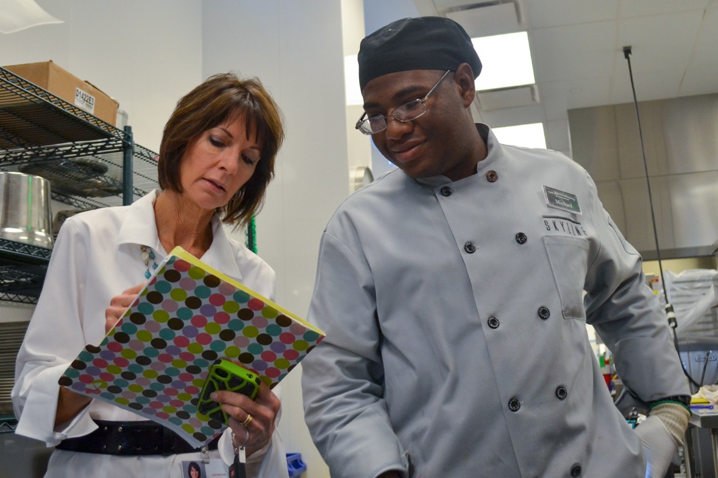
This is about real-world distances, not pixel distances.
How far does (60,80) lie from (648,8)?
3807 mm

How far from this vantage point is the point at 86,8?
291 cm

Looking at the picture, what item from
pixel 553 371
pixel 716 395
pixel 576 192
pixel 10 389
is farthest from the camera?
pixel 716 395

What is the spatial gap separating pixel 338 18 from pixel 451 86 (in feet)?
9.41

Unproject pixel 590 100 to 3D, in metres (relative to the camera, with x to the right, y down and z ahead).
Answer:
(2.03, -1.21, 6.09)

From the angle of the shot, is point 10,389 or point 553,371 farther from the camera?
point 10,389

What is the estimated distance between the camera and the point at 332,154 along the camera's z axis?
3.80 m

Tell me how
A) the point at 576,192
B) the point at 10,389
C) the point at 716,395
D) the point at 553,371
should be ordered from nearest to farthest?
the point at 553,371, the point at 576,192, the point at 10,389, the point at 716,395

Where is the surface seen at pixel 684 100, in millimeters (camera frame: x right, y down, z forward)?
(2855, -1212, 6094)

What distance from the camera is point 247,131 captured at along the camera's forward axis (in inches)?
62.9

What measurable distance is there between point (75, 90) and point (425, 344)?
5.49ft

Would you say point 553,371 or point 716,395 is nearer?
point 553,371

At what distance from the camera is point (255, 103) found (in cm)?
162

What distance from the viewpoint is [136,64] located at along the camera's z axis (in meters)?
3.30

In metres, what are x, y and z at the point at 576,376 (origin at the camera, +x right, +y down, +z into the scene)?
(0.35, 0.22, 1.10)

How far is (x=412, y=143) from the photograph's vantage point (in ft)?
3.90

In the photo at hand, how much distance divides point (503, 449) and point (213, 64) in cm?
358

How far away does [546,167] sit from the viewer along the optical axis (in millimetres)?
1301

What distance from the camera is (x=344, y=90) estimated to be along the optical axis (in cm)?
383

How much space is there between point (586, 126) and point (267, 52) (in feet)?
11.0

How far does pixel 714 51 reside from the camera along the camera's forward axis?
5214mm

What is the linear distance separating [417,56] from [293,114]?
9.07ft

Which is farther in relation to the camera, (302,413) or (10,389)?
(302,413)
